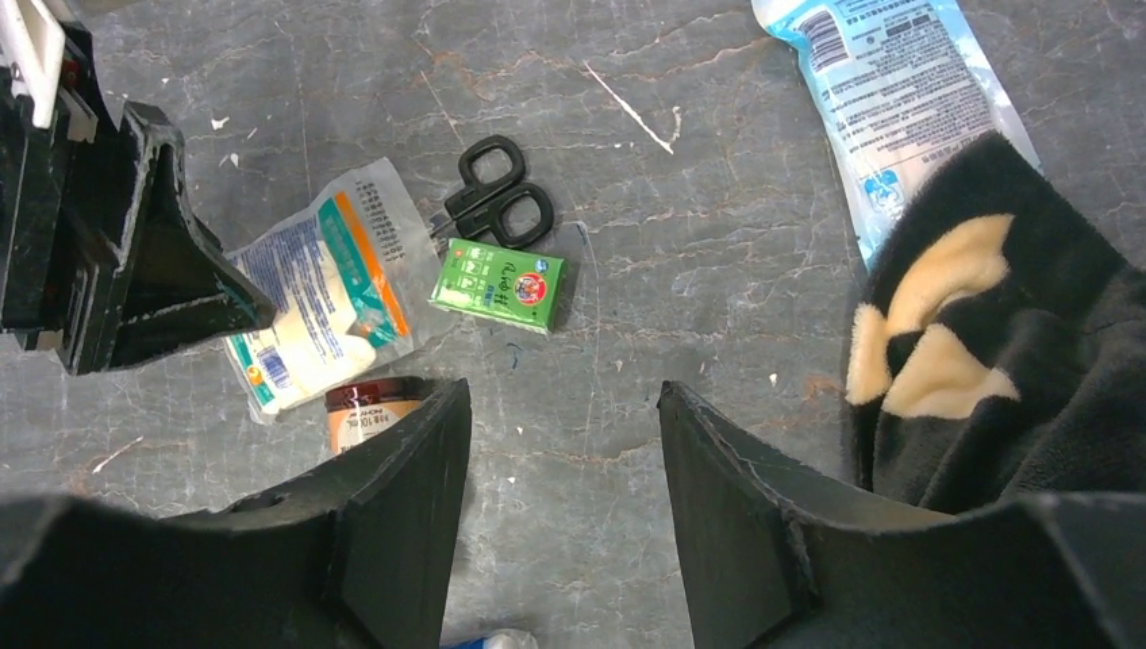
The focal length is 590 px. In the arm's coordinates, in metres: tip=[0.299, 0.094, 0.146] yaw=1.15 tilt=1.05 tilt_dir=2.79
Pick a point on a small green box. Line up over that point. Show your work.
Small green box: at (499, 283)
Going straight down, the gripper lands at: (601, 404)
Gap right in the picture ≈ -0.046 m
Gap up in the picture ≈ 0.056 m
Picture right, in the arm's axes = (cos(yaw), sin(yaw)) = (cos(1.15), sin(1.15)) = (0.408, 0.913)
Picture up, in the arm's axes = (-sin(yaw), cos(yaw)) = (-0.913, 0.408)
Move = gap right * picture right + gap up * picture up = -0.046 * (0.408, 0.913) + 0.056 * (-0.913, 0.408) = (-0.070, -0.019) m
Goal = tip + move = (0.299, 0.094) + (-0.070, -0.019) = (0.229, 0.075) m
Length of the move = sqrt((-0.070)^2 + (-0.019)^2) = 0.073 m
Lined up before moving (within 0.02 m)? 0.073 >= 0.02, so no
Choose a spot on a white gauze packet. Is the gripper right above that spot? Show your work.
White gauze packet: at (908, 95)
Going straight down, the gripper lands at: (601, 404)
Gap right in the picture ≈ 0.144 m
Gap up in the picture ≈ 0.140 m
Picture right, in the arm's axes = (cos(yaw), sin(yaw)) = (cos(1.15), sin(1.15)) = (0.408, 0.913)
Picture up, in the arm's axes = (-sin(yaw), cos(yaw)) = (-0.913, 0.408)
Move = gap right * picture right + gap up * picture up = 0.144 * (0.408, 0.913) + 0.140 * (-0.913, 0.408) = (-0.069, 0.189) m
Goal = tip + move = (0.299, 0.094) + (-0.069, 0.189) = (0.230, 0.283) m
Length of the move = sqrt((-0.069)^2 + 0.189^2) = 0.201 m
Lined up (within 0.02 m)? 0.201 >= 0.02, so no
